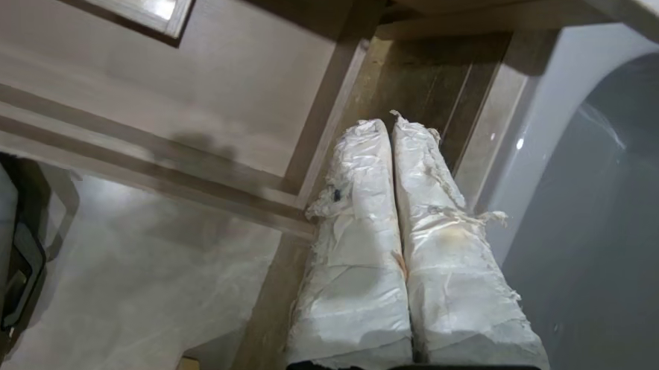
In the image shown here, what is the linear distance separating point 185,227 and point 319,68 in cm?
47.1

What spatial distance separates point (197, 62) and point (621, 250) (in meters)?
0.896

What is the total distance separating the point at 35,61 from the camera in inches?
25.51

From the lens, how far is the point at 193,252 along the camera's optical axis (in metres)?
1.040

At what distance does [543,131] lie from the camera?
55.2cm

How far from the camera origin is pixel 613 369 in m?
0.950

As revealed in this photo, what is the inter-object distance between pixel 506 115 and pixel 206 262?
732 millimetres

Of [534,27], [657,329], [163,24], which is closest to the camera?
[534,27]

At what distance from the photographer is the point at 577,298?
101.1 cm

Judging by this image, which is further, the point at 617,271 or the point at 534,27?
the point at 617,271

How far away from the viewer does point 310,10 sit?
72.9 centimetres

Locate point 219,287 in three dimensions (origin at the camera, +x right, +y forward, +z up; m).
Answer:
(-0.241, 1.076, -0.225)

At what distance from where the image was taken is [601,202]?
988mm

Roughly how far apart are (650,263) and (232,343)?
89.6cm

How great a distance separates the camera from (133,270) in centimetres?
101.3

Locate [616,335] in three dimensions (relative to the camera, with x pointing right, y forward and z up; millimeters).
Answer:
(580, 954, -304)

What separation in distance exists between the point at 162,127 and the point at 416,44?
41.1 centimetres

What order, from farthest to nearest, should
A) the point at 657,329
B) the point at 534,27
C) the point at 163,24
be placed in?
the point at 657,329, the point at 163,24, the point at 534,27

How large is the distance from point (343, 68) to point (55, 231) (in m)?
0.666

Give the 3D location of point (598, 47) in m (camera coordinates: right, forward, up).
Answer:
(0.317, 0.543, 0.163)

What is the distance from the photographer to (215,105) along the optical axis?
72.7 cm

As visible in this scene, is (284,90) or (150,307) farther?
(150,307)
